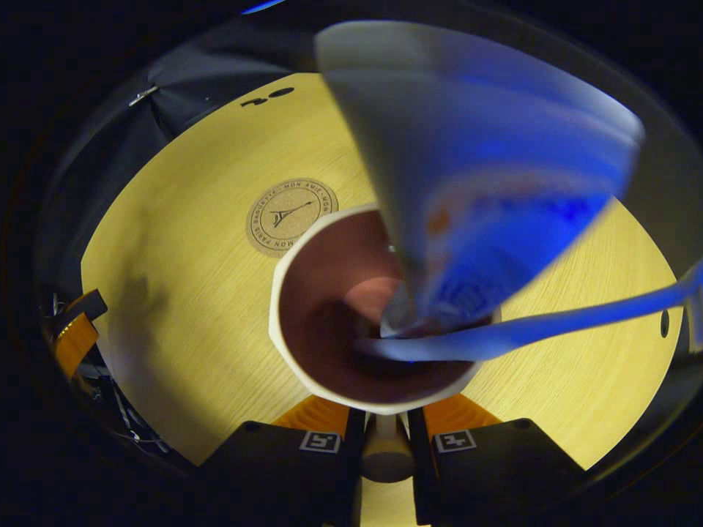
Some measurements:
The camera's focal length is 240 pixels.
Prompt: So how far away from us is the spot at pixel (x=225, y=407) in this picture? Reply in plain English.
Response: In this image, the depth of the spot at pixel (x=225, y=407) is roughly 15 cm.

Prompt: I need the actual distance from the spot at pixel (x=491, y=417) to the spot at pixel (x=573, y=339), not the on-screen one. Reply in plain English.
Response: The spot at pixel (x=491, y=417) and the spot at pixel (x=573, y=339) are 14 cm apart.

Prompt: How far does the spot at pixel (x=225, y=407) sit from the spot at pixel (x=537, y=416)? Reply in plain English.
Response: The Euclidean distance from the spot at pixel (x=537, y=416) to the spot at pixel (x=225, y=407) measures 27 cm.

Prompt: How far do you reckon the spot at pixel (x=277, y=203) is from the spot at pixel (x=259, y=259)? Reply in plain English.
Response: The spot at pixel (x=277, y=203) and the spot at pixel (x=259, y=259) are 7 cm apart.

Prompt: How far does the spot at pixel (x=573, y=339) lie from the point of view of this shot? Reply in plain English.
Response: The spot at pixel (x=573, y=339) lies at roughly 12 cm from the camera.

Prompt: Is the spot at pixel (x=491, y=417) nearer to the camera than the spot at pixel (x=239, y=350), or the other way round? Reply in plain English.
Response: From the camera's viewpoint, the closer of the spot at pixel (x=239, y=350) and the spot at pixel (x=491, y=417) is the spot at pixel (x=491, y=417).

Prompt: What's the range from the camera to the spot at pixel (x=277, y=203)? Reply in plain English.
Response: The depth of the spot at pixel (x=277, y=203) is 22 cm.

Prompt: Guess how far the spot at pixel (x=259, y=259) is from the lens. Reply in plain English.
Response: The depth of the spot at pixel (x=259, y=259) is 20 cm.

